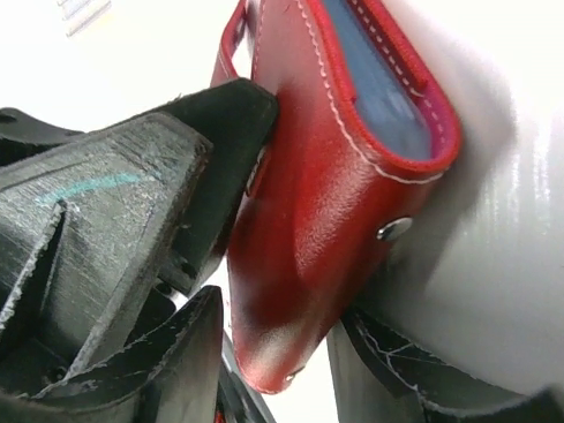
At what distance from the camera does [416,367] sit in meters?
0.083

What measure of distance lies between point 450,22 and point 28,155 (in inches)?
5.49

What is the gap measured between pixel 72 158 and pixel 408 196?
6.7 centimetres

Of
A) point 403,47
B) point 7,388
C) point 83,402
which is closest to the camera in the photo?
point 83,402

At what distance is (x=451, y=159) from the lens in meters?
0.079

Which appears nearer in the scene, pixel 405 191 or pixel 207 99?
pixel 405 191

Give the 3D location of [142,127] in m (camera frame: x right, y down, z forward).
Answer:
(-0.026, -0.016, 0.094)

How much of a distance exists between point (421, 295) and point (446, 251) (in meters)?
0.014

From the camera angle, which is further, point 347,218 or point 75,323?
point 75,323

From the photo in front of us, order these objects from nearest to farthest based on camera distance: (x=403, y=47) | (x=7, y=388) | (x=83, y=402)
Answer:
(x=83, y=402)
(x=403, y=47)
(x=7, y=388)

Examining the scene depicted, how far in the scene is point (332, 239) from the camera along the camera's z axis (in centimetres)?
9.8

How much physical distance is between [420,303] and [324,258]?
0.022m

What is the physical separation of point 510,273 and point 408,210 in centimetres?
2.0

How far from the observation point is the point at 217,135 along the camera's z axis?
0.430 feet

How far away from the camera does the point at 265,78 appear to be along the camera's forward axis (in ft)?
0.440

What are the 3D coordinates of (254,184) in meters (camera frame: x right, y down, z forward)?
(-0.007, -0.007, 0.136)

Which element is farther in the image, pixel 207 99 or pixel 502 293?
pixel 207 99

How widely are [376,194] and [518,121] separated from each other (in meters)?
0.025

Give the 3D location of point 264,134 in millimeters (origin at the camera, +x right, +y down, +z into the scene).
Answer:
(-4, -19, 126)

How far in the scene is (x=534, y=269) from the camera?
71mm

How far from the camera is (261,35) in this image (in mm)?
135

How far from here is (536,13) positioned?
0.064 meters

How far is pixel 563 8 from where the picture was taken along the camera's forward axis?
0.060 m
